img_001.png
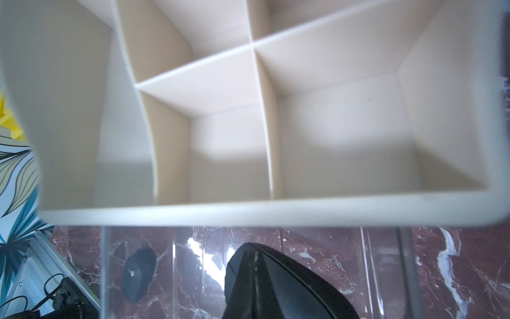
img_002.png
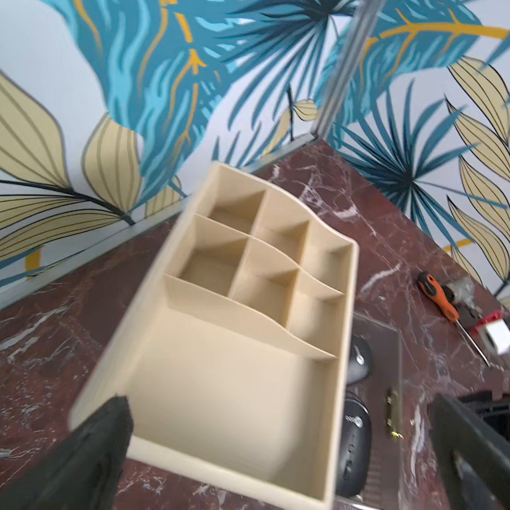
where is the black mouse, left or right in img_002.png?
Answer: right
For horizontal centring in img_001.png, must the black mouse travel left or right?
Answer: right
